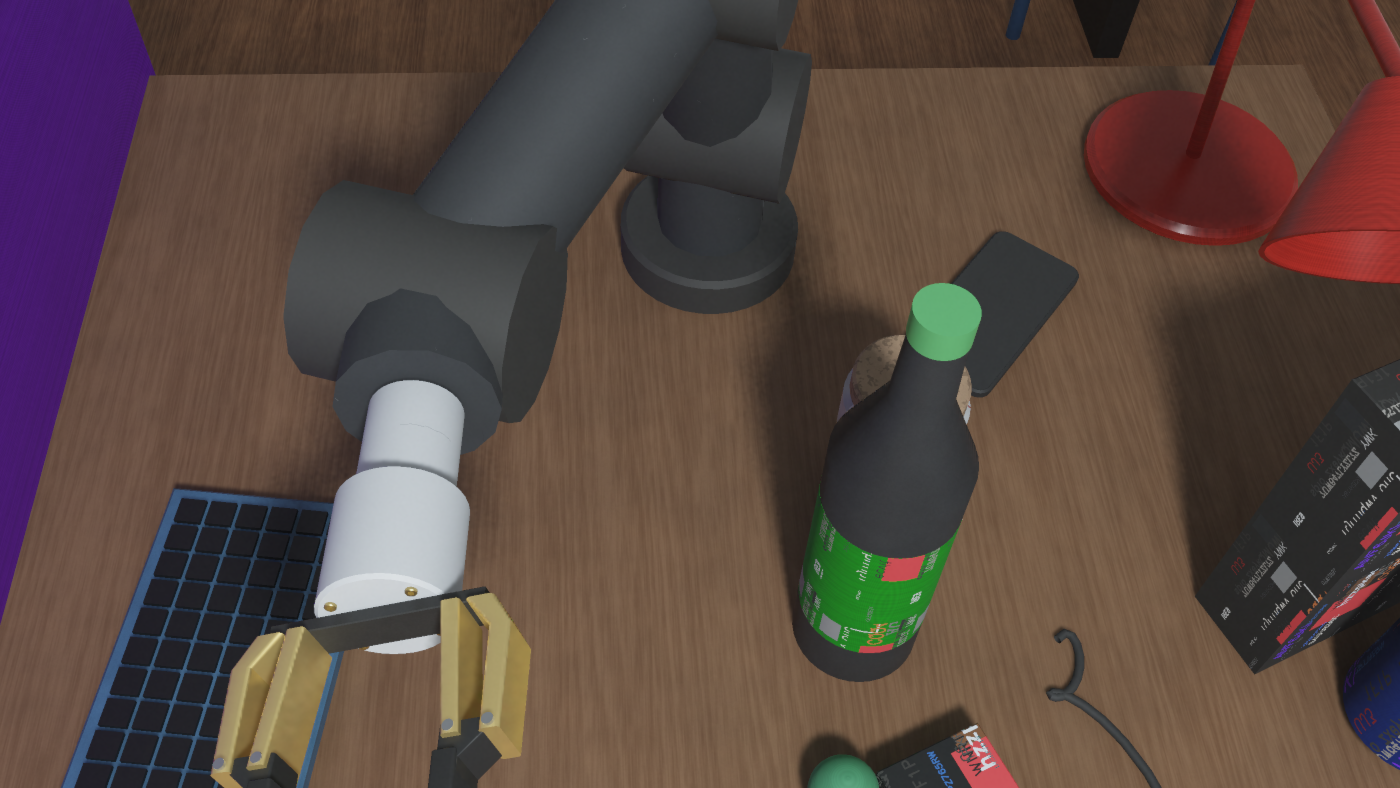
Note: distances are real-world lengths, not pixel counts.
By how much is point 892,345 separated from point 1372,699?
13.37 inches

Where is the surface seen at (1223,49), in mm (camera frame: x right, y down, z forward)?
(391, -257, 995)

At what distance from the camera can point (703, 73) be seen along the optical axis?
754mm

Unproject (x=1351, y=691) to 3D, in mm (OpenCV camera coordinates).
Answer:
(384, 175, 785)

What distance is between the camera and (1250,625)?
2.609ft

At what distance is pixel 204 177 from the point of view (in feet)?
3.342

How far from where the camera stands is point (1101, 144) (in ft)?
3.460

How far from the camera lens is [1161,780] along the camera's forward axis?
2.516 feet

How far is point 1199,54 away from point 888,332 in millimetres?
1921

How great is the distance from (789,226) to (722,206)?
7.8cm

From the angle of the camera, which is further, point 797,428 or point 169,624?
point 797,428

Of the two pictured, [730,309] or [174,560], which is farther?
[730,309]

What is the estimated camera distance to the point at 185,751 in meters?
0.737

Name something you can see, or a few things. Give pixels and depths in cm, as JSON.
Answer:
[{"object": "bottle", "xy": [891, 500], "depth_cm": 64.1}]

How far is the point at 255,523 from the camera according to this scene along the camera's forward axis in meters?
0.823

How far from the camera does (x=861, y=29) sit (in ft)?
8.465

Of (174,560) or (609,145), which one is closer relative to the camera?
(609,145)

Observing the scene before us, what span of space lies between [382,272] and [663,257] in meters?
0.358
